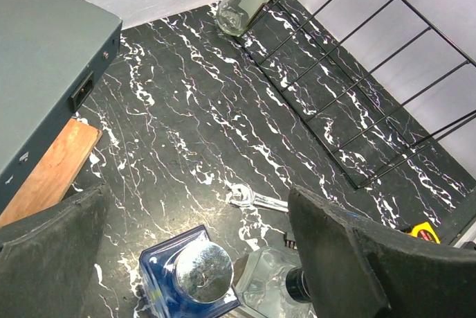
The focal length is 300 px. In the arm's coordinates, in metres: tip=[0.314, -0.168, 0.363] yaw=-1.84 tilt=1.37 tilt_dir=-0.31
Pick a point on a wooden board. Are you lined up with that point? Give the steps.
Wooden board: pixel (46, 186)
Where the gripper would land if lowered vertically: (153, 273)
Offset right in the image ≈ -0.177 m
Offset up in the image ≈ 0.121 m
Image right, in the arm's axes = (cos(yaw), sin(yaw)) = (cos(-1.84), sin(-1.84)) = (-0.266, -0.964)
Image up, in the arm's axes = (-sin(yaw), cos(yaw)) = (0.964, -0.266)
Move = offset right × image right + offset up × image up = -0.177 × (-0.266, -0.964) + 0.121 × (0.964, -0.266) = (0.164, 0.138) m
Goal = tip + move = (0.314, -0.168) + (0.164, 0.138) = (0.478, -0.030) m
Distance to move = √(0.164² + 0.138²) = 0.214 m
Lined up (within 0.02 m)? 0.214 ≥ 0.02, so no
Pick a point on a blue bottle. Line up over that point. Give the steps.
Blue bottle: pixel (187, 265)
Where the gripper would land if lowered vertically: (153, 273)
Offset right in the image ≈ 0.002 m
Offset up in the image ≈ -0.031 m (as if seen from straight overhead; perspective puts the point's pixel above the landing spot)
Image right, in the arm's axes = (cos(yaw), sin(yaw)) = (cos(-1.84), sin(-1.84)) = (-0.266, -0.964)
Image up, in the arm's axes = (-sin(yaw), cos(yaw)) = (0.964, -0.266)
Move = offset right × image right + offset up × image up = 0.002 × (-0.266, -0.964) + (-0.031) × (0.964, -0.266) = (-0.030, 0.006) m
Goal = tip + move = (0.314, -0.168) + (-0.030, 0.006) = (0.284, -0.162) m
Distance to move = √((-0.030)² + 0.006²) = 0.031 m
Lined up before the move (within 0.02 m)? 0.031 ≥ 0.02, so no
